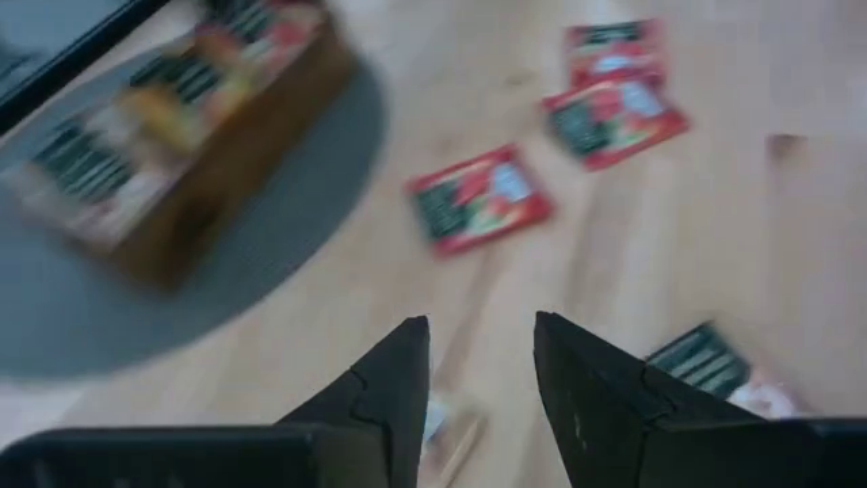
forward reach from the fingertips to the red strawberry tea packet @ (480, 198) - 17 centimetres
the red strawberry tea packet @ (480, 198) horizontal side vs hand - Right
